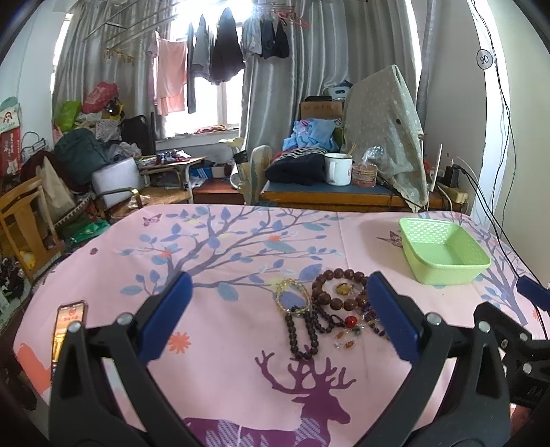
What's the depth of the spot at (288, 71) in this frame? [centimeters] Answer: 135.8 centimeters
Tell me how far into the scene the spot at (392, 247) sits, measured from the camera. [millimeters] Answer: 386 millimeters
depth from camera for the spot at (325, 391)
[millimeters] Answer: 155 millimeters
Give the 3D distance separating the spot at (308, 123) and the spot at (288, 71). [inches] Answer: 23.6 inches
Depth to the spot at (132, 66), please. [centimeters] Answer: 144.6 centimeters
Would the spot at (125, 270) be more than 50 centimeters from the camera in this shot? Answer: no
